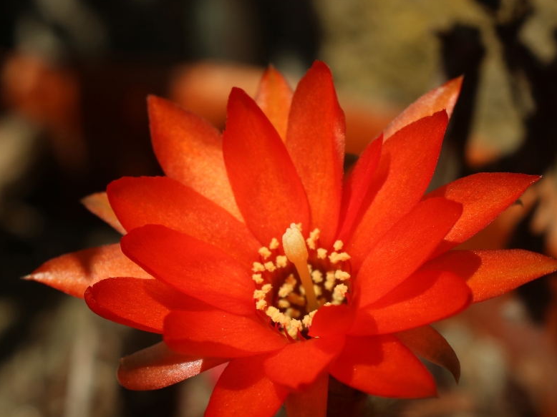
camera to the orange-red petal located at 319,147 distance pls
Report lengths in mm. 80
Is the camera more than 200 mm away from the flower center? no
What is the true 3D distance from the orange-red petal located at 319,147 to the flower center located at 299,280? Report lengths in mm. 19
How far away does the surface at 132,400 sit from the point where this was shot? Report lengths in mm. 124
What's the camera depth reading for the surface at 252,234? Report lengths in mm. 85
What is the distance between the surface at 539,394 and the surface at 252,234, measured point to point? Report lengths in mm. 61
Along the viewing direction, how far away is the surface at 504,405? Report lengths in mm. 128
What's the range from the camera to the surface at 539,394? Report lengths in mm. 127
